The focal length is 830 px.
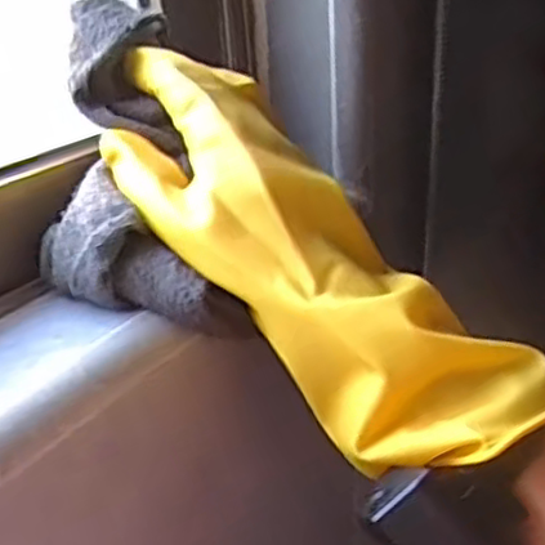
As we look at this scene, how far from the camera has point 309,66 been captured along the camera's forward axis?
1.632ft

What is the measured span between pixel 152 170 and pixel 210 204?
36 millimetres

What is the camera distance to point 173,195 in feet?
1.18

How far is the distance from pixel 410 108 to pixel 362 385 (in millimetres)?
274

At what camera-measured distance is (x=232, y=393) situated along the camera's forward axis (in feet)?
1.27

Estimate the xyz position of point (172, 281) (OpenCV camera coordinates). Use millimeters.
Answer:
(-43, 4, 358)

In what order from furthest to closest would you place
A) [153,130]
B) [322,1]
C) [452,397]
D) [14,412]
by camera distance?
1. [322,1]
2. [153,130]
3. [452,397]
4. [14,412]

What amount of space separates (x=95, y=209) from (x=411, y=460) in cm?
17.2

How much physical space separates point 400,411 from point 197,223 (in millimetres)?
114

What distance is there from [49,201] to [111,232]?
44 mm

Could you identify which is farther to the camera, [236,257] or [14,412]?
[236,257]

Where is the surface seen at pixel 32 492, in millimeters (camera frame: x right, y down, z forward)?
(-86, 80, 301)

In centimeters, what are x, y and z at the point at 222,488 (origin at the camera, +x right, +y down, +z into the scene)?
(-2.5, 10.8, 40.8)

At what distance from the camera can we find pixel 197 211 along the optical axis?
0.35m

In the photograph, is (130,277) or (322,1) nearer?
(130,277)

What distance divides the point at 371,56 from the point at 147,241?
8.49 inches

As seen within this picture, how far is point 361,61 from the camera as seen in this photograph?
19.29 inches

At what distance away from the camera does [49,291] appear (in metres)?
0.38

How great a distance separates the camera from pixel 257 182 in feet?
1.14

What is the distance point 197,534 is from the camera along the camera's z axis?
406 millimetres

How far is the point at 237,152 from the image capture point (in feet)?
1.16

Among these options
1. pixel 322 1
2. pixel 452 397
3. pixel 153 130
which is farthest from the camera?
pixel 322 1

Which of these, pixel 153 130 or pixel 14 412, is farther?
pixel 153 130
